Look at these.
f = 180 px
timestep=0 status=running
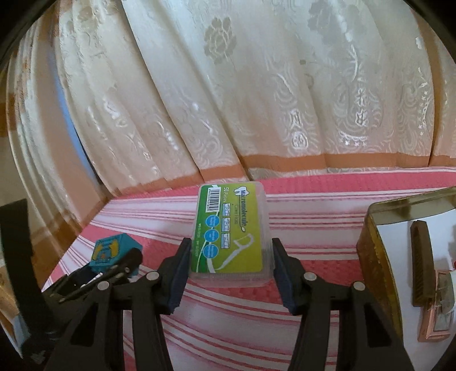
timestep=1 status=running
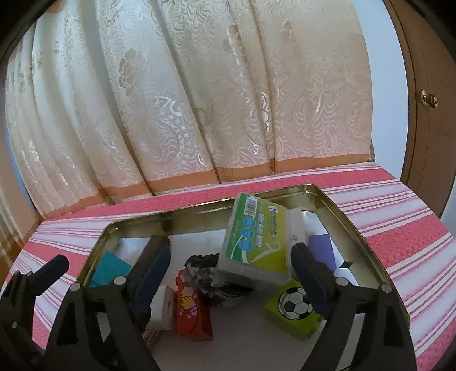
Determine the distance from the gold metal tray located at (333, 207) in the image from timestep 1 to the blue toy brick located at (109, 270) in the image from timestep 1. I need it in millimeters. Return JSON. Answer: {"result_mm": 233}
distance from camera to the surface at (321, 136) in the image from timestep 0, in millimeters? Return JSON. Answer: {"result_mm": 253}
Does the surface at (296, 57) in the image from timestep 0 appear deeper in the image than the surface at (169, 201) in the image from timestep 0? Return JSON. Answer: {"result": false}
